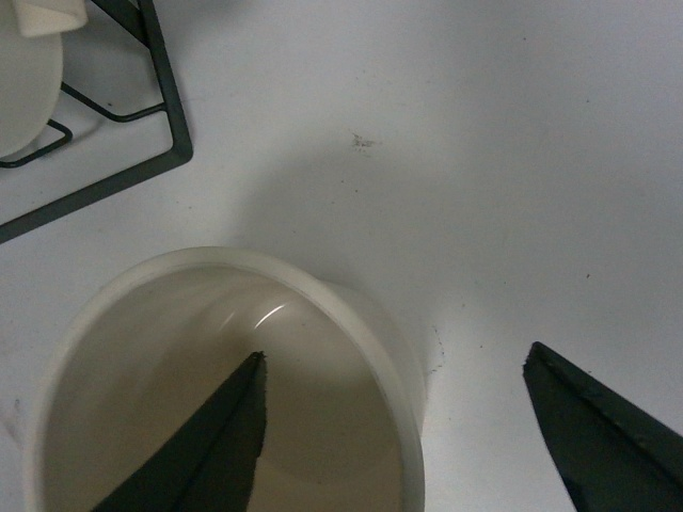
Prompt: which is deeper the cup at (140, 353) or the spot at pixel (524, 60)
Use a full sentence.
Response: Checking the cup at (140, 353) against the spot at pixel (524, 60), the farther from the camera turns out to be the spot at pixel (524, 60).

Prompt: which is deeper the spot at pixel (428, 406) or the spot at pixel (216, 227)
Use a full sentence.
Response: Checking the spot at pixel (428, 406) against the spot at pixel (216, 227), the farther from the camera turns out to be the spot at pixel (216, 227).

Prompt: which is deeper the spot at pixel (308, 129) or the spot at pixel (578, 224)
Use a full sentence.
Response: Checking the spot at pixel (308, 129) against the spot at pixel (578, 224), the farther from the camera turns out to be the spot at pixel (308, 129).

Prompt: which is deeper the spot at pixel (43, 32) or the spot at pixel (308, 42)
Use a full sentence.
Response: Checking the spot at pixel (43, 32) against the spot at pixel (308, 42), the farther from the camera turns out to be the spot at pixel (308, 42).

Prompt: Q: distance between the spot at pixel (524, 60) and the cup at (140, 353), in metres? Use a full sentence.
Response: The vector from the spot at pixel (524, 60) to the cup at (140, 353) has a length of 0.177 m.

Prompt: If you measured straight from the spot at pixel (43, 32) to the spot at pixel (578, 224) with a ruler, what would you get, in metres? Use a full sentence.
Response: From the spot at pixel (43, 32) to the spot at pixel (578, 224) it is 0.188 m.

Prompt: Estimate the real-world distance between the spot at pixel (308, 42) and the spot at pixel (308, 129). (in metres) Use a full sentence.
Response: As the crow flies, the spot at pixel (308, 42) to the spot at pixel (308, 129) is 0.041 m.

